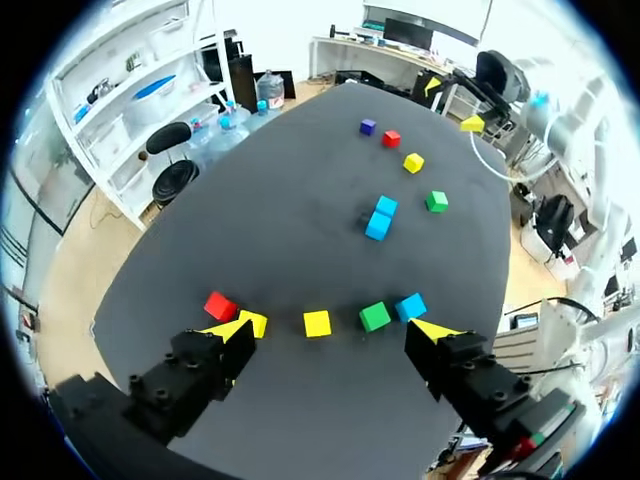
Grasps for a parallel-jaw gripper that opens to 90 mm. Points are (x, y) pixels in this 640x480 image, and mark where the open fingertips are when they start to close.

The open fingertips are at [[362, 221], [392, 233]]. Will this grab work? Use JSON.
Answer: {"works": true}

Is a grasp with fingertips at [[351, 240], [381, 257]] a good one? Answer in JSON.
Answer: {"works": false, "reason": "misses"}

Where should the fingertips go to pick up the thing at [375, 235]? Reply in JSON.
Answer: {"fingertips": [[362, 223], [389, 236]]}

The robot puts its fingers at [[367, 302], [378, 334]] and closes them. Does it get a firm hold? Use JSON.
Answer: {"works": true}

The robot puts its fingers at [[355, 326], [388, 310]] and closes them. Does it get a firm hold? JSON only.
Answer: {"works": true}

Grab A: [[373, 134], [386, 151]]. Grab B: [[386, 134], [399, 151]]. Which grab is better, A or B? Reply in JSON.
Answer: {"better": "B", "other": "slips"}

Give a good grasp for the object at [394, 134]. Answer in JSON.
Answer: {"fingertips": [[379, 135], [395, 150]]}

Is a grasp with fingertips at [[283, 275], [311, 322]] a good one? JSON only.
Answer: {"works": false, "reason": "finger_hits_object"}

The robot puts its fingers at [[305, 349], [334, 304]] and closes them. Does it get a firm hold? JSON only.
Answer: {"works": true}

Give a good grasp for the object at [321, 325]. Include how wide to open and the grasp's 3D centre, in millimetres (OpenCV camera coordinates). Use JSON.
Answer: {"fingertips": [[297, 327], [336, 322]], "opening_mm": 51, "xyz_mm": [-17, 108, 265]}

